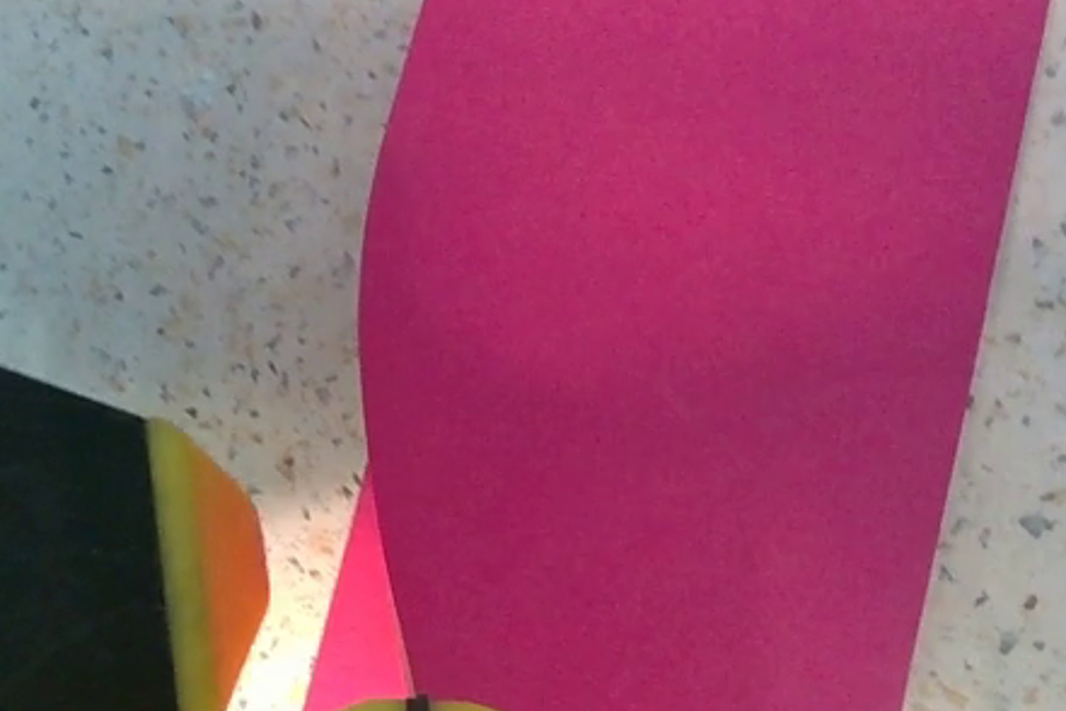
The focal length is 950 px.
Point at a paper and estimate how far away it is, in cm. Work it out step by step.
Pixel: (699, 158)
Edges: (365, 241), (971, 368)
Apparent size = √((971 − 365)² + (368 − 241)²) = 619 px
Physical size ≈ 10.5 cm
Depth = focal length × physical size / apparent size = 950 × 10.5 / 619 = 16.1 cm
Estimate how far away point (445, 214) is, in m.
0.175
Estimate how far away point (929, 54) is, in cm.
15.3
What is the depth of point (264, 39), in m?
0.193
